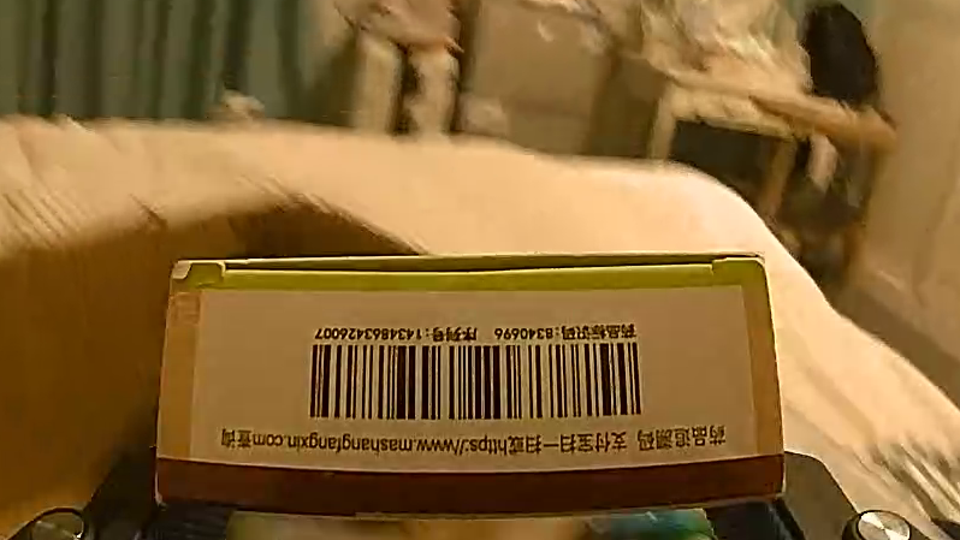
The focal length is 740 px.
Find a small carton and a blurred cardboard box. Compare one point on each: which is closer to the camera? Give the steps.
Small carton: pixel (469, 386), depth ≈ 8.6 cm
Blurred cardboard box: pixel (40, 366), depth ≈ 30.0 cm
Depths: 8.6 < 30.0
Answer: small carton
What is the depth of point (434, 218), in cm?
60.5
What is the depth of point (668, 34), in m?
2.342
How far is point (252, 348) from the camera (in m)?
0.090
